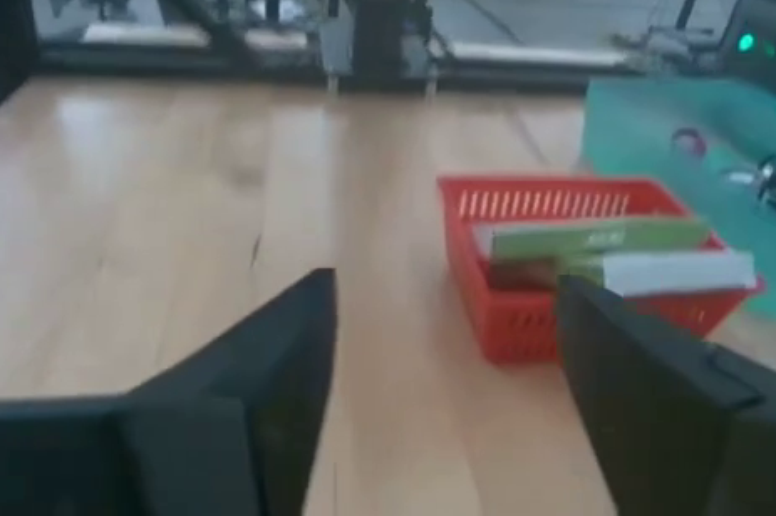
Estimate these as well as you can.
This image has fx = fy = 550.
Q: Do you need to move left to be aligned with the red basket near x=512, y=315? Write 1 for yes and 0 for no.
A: 0
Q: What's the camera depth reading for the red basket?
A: 253 millimeters
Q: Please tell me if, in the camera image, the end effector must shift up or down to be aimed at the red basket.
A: Down
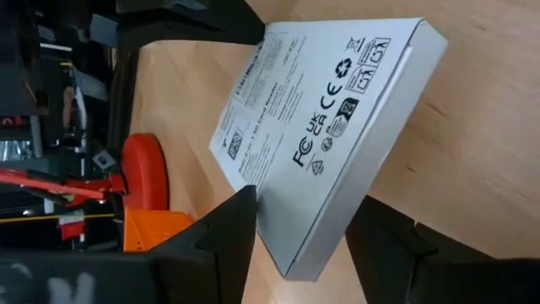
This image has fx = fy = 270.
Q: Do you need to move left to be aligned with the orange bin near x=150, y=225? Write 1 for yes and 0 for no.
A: 1
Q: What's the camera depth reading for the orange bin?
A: 244 millimeters
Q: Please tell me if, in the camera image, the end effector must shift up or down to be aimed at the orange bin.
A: Down
